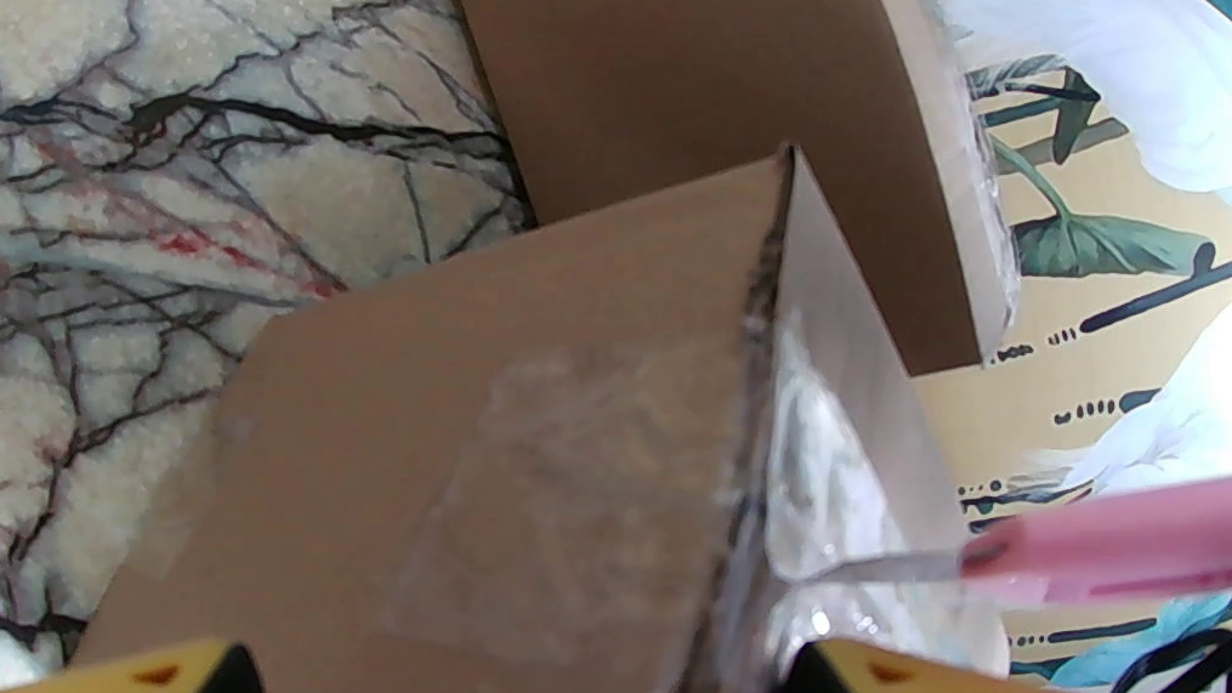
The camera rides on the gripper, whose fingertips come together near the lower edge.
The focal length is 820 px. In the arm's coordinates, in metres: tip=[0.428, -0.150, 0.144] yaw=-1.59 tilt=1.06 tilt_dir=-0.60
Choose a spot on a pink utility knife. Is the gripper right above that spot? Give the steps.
Pink utility knife: pixel (1153, 539)
Going straight down, the gripper lands at: (144, 596)
Gap right in the image ~ 0.024 m
Gap up in the image ~ 0.006 m
Image right, in the arm's axes = (cos(yaw), sin(yaw)) = (cos(-1.59), sin(-1.59)) = (-0.019, -1.000)
Image up, in the arm's axes = (-sin(yaw), cos(yaw)) = (1.000, -0.019)
Move = gap right * image right + gap up * image up = 0.024 * (-0.019, -1.000) + 0.006 * (1.000, -0.019) = (0.006, -0.024) m
Target = tip + move = (0.428, -0.150) + (0.006, -0.024) = (0.434, -0.174) m
Distance to move = sqrt(0.006**2 + (-0.024)**2) = 0.025 m
Lined up (within 0.02 m)? 0.025 >= 0.02, so no
